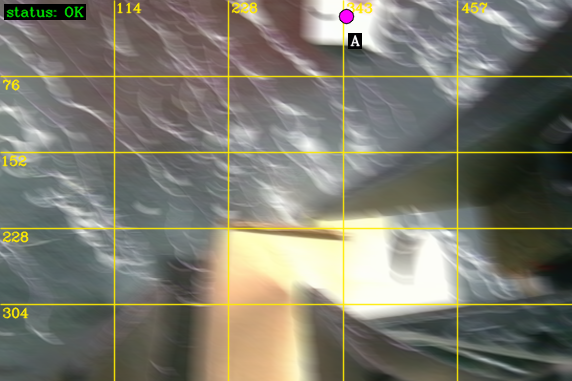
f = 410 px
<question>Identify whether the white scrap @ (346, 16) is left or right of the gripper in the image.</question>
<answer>right</answer>
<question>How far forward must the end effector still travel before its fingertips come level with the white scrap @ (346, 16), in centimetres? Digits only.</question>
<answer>25.7</answer>
